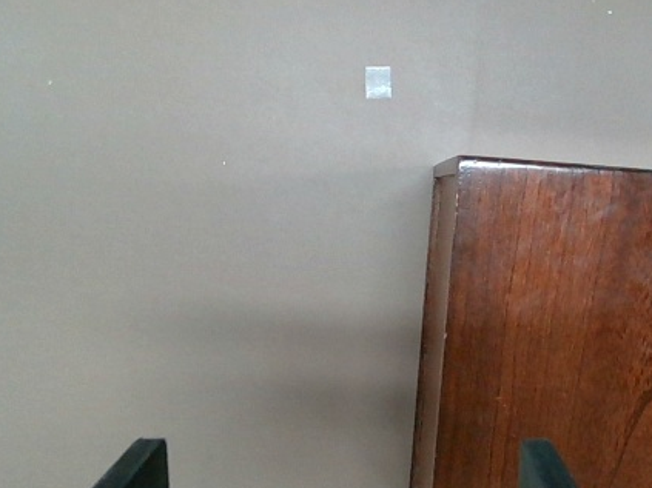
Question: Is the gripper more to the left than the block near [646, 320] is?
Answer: Yes.

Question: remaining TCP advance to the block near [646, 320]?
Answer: In the gripper's forward direction, the gap from the tips to the block near [646, 320] measures 21.1 centimetres.

